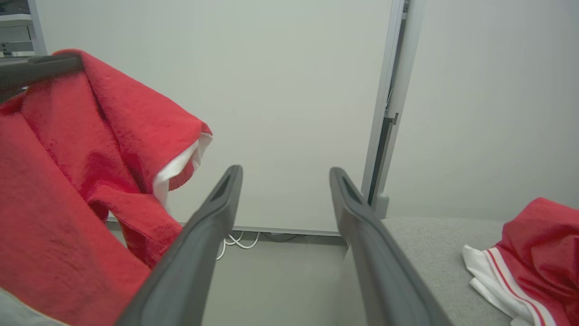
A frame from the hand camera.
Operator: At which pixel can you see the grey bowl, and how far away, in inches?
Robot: I can't see the grey bowl here.
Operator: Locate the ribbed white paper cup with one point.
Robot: No ribbed white paper cup in view, so I can't say.
